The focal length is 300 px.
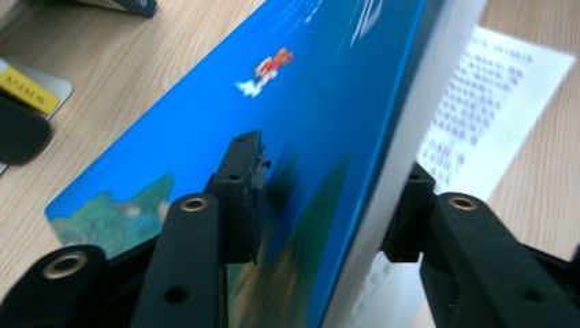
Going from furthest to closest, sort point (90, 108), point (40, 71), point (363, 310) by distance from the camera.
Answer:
point (40, 71), point (90, 108), point (363, 310)

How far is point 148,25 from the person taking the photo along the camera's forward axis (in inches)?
9.78

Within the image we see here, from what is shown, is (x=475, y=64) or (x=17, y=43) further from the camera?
(x=17, y=43)

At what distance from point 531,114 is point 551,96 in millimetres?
19

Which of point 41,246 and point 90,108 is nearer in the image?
point 41,246

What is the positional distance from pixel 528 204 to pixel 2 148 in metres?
0.308

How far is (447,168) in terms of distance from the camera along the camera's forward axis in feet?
0.536

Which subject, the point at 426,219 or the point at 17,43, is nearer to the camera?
the point at 426,219

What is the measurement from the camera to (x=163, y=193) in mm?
174

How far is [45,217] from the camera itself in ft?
0.605

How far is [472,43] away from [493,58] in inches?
0.67

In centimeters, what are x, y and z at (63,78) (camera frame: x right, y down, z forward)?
(-18.1, -6.9, 23.6)

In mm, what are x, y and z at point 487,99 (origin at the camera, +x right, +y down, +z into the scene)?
(120, -40, 178)

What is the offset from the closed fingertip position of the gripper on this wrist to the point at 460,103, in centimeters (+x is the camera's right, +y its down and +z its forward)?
(9.4, -3.9, 6.8)

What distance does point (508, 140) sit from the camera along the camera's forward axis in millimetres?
166

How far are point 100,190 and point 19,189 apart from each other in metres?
0.063

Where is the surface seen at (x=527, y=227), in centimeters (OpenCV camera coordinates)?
(11.8, 3.1, 14.6)

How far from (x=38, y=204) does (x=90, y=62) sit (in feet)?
0.393

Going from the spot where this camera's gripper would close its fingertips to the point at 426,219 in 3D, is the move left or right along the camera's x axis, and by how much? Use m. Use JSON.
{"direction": "right", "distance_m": 0.027}

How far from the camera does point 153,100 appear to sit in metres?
0.212

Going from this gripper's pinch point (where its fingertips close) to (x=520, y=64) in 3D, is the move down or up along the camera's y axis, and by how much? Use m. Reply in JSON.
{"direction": "up", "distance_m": 0.065}

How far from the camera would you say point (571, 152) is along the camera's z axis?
159 millimetres

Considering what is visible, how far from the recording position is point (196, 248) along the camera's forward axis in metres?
0.061

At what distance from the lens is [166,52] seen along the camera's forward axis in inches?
9.11

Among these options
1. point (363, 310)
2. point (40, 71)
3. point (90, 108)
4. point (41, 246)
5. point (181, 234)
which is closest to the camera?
point (181, 234)

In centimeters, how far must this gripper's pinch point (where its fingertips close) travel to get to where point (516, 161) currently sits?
12.3

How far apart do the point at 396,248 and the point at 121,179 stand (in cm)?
16.9
